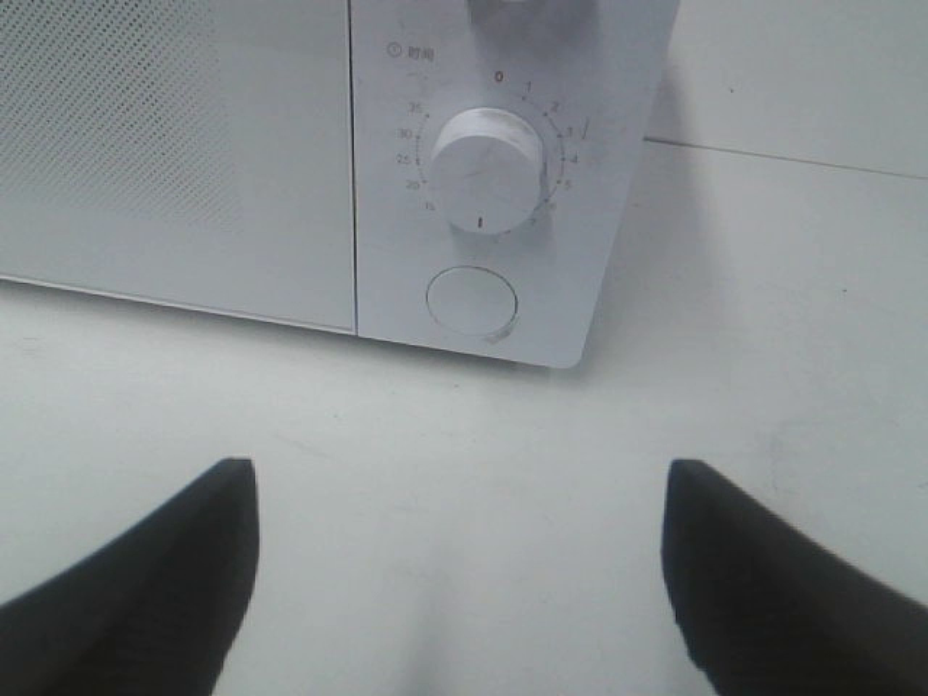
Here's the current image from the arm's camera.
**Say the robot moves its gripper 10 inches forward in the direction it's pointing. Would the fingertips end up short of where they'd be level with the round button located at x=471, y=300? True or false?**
false

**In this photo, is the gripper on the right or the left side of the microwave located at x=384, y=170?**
right

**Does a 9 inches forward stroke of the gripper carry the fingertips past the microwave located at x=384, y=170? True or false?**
true

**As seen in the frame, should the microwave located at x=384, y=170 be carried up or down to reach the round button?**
down

